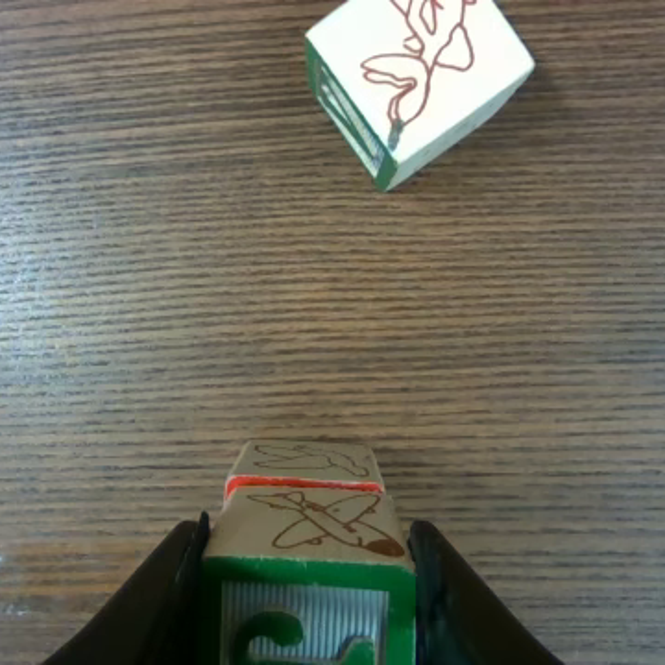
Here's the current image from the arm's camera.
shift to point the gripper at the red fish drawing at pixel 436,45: right: 23 mm and up: 73 mm
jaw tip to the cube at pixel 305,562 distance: 16 mm
